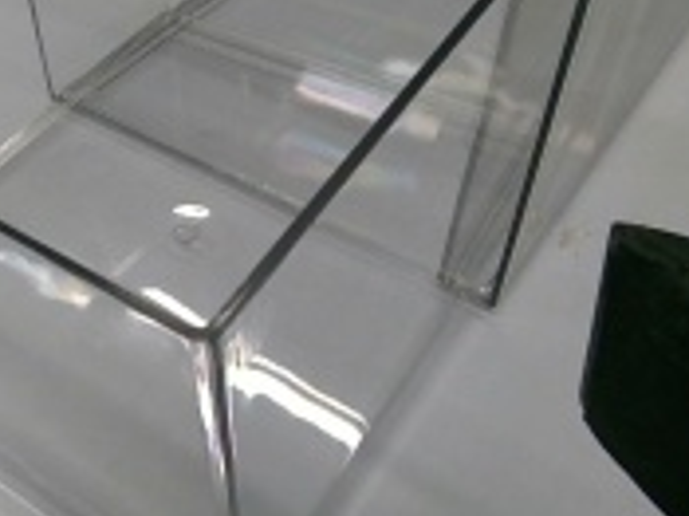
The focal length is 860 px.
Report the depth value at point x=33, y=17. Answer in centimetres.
24.6

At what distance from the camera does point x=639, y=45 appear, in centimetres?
23.5

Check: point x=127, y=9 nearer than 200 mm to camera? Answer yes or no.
No

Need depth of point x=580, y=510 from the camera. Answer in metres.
0.188

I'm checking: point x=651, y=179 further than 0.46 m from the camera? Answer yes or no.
No

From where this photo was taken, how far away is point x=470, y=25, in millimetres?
131

